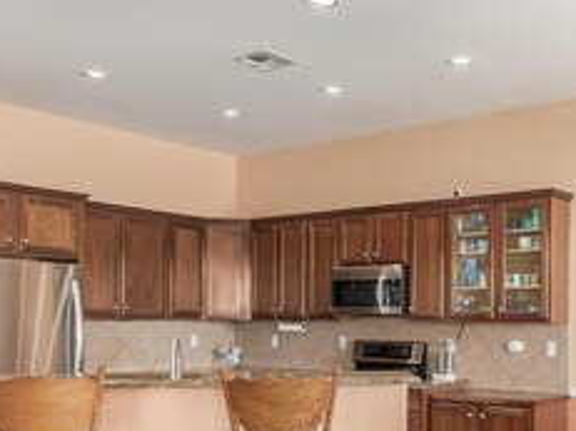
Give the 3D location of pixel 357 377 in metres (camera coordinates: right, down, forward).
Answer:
(0.34, 0.78, 3.62)

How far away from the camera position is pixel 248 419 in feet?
10.2

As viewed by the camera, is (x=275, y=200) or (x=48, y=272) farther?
(x=275, y=200)

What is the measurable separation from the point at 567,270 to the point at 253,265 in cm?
310

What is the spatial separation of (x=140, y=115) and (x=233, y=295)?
5.73ft

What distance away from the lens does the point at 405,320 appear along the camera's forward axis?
6.17 m

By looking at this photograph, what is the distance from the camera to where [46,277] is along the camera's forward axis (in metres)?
5.92

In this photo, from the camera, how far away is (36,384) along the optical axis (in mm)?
3062

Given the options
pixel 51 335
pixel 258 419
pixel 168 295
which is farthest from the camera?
pixel 168 295

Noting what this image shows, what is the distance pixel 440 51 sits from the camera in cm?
463

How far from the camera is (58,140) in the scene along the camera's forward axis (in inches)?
268

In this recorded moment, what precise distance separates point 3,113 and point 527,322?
4.24 m

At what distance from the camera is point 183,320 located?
7252 mm

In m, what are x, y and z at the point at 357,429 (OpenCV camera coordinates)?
(0.34, 1.06, 3.69)

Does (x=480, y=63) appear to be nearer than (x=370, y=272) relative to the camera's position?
Yes

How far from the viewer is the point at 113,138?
7133 millimetres

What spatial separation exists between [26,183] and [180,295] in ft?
4.84

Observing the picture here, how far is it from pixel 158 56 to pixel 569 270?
306 cm

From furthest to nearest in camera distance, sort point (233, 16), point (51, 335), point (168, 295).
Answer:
point (168, 295) > point (51, 335) > point (233, 16)

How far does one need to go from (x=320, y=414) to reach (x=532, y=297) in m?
2.64

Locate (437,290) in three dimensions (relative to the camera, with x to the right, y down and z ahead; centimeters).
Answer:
(115, 57, 571)

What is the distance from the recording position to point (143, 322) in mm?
7028

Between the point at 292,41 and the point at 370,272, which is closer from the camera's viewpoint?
the point at 292,41
